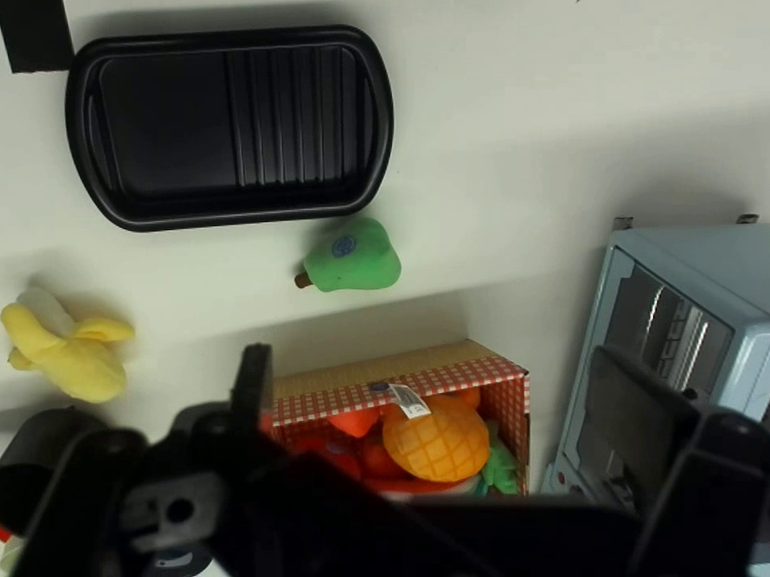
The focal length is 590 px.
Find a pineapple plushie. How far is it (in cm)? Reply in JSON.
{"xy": [435, 443], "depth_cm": 50.8}
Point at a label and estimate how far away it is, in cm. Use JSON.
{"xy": [410, 401], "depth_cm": 50.6}
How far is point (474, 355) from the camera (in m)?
0.577
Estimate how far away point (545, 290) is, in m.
0.607
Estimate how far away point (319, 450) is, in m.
0.597
